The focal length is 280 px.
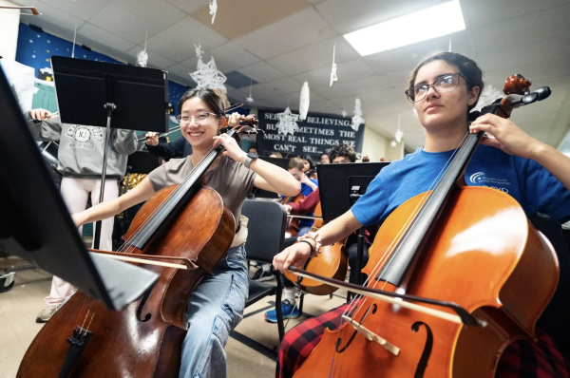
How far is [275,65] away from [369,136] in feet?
13.7

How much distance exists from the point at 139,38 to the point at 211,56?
962 millimetres

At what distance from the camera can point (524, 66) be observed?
3.82 meters

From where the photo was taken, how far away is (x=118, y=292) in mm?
314

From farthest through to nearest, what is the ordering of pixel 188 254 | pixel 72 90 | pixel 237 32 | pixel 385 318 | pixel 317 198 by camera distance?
1. pixel 237 32
2. pixel 317 198
3. pixel 72 90
4. pixel 188 254
5. pixel 385 318

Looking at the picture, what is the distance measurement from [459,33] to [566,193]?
331cm

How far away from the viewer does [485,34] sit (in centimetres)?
319

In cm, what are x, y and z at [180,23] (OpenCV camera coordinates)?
(-126, -200, 337)

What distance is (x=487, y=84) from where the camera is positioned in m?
4.33

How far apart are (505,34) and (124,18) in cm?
443

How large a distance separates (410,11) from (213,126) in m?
2.77

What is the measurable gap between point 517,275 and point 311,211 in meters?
2.29

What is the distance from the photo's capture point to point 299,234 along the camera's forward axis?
105 inches

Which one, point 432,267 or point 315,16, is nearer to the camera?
point 432,267

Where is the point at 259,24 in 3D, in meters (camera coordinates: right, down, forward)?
(-0.30, -1.96, 3.32)

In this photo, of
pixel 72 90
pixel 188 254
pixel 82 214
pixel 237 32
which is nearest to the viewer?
pixel 188 254

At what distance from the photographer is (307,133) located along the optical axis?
251 inches

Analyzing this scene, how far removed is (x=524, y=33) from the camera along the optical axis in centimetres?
313

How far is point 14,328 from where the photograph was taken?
1609mm

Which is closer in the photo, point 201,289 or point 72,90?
point 201,289

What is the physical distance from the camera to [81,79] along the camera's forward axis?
158 centimetres

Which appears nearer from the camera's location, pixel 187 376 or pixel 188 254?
pixel 187 376

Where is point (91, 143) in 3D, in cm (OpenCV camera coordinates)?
(-151, -35, 218)
